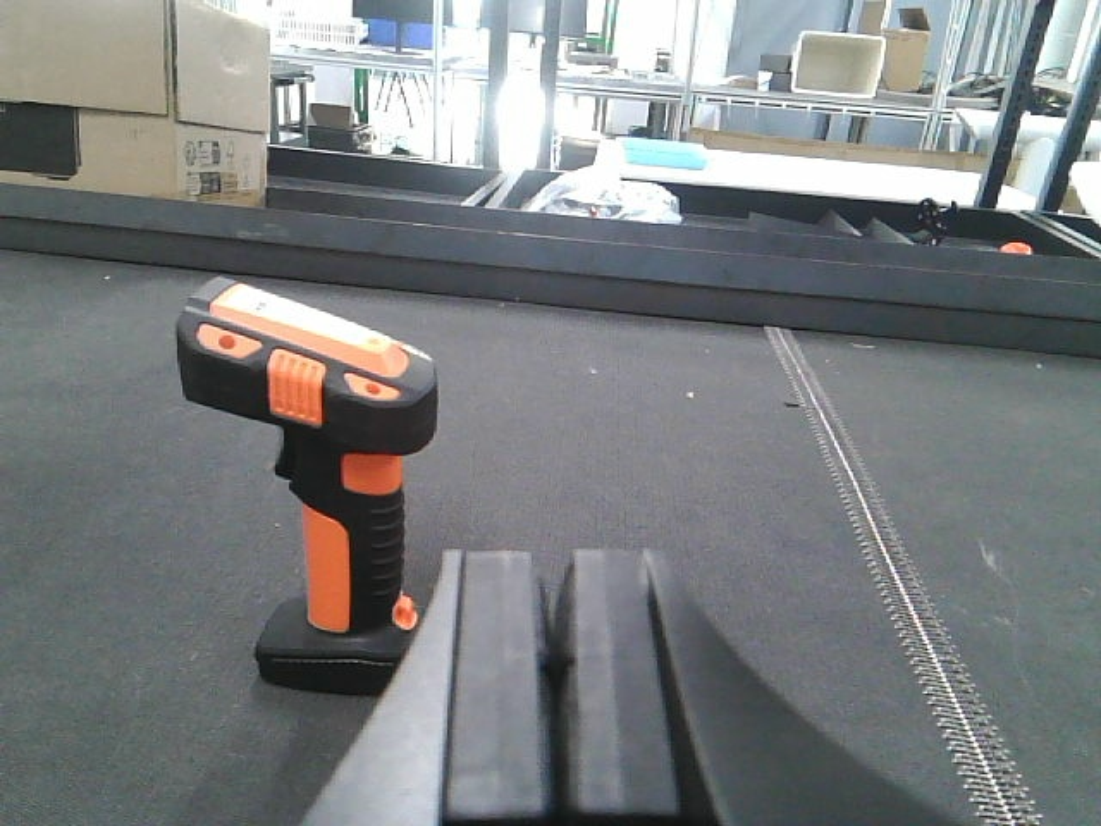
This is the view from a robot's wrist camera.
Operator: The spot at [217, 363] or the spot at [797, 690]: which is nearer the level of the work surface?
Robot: the spot at [797, 690]
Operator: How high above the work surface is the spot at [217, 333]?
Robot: 0.180 meters
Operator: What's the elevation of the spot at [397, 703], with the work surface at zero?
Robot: 0.238 meters
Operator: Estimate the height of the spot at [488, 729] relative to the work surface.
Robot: 0.240 meters
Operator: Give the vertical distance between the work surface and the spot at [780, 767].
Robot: 0.245 meters
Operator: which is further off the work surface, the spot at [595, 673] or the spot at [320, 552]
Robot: the spot at [595, 673]
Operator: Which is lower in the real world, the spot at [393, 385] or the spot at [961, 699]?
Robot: the spot at [961, 699]
